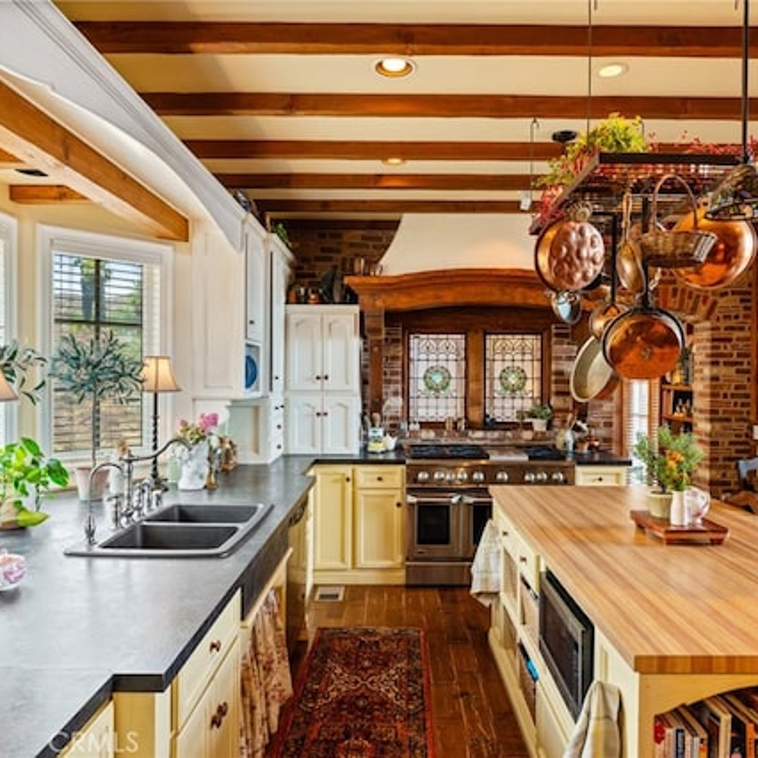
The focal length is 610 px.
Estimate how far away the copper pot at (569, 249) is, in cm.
226.2
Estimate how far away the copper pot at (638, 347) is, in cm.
203.1
